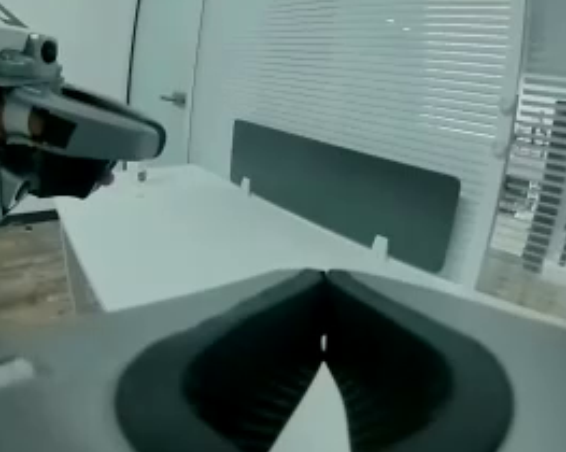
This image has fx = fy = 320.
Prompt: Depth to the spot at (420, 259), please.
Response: 54.2 cm

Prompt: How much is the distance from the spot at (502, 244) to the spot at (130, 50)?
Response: 257.2 cm

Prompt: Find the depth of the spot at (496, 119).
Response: 37.0 cm

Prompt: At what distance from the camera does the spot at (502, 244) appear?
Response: 41.7 cm

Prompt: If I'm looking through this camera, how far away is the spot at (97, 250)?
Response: 77.5 cm

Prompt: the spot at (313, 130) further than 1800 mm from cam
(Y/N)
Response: N

